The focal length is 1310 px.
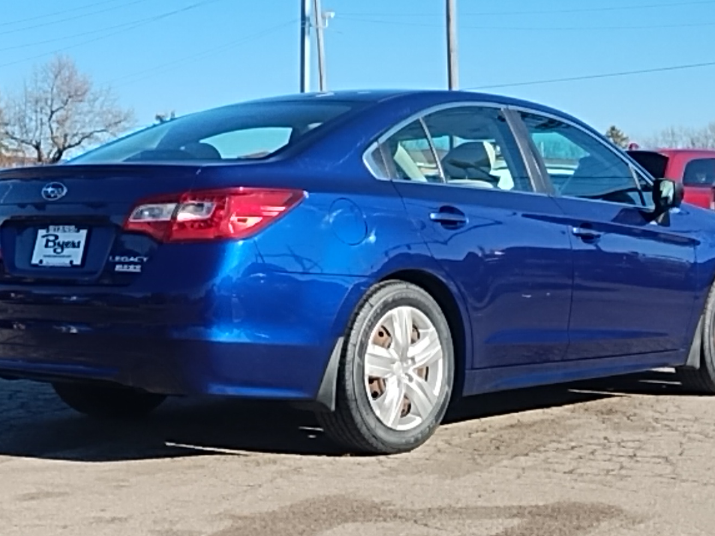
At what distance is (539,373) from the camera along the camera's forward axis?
19.3 feet

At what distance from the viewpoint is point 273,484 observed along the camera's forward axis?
15.5ft

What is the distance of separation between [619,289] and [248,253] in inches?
88.3

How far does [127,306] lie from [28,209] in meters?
0.72

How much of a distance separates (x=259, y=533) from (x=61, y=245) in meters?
1.56

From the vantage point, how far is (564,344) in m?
5.96

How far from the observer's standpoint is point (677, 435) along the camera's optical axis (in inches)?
227

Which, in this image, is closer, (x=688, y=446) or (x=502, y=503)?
(x=502, y=503)

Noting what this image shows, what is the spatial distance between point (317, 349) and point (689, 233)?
8.81ft

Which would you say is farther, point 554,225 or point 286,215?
point 554,225

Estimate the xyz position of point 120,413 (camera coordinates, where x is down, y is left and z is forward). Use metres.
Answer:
(0.69, 1.13, 6.21)

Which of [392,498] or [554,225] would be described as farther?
[554,225]

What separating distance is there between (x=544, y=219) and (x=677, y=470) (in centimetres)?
136

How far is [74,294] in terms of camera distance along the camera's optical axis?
16.0 feet

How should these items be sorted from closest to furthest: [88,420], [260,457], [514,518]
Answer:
[514,518] < [260,457] < [88,420]

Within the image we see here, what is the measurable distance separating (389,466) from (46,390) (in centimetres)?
267

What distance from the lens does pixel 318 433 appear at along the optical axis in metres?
5.69

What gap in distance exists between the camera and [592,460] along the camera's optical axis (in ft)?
17.0

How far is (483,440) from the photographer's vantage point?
5611 millimetres

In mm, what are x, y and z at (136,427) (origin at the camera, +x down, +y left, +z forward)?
(732, 1018, 5994)

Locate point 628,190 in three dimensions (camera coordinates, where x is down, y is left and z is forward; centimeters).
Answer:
(-39, -137, 659)

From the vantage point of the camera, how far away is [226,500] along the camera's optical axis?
176 inches

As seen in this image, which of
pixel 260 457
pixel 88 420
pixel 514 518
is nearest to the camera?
pixel 514 518
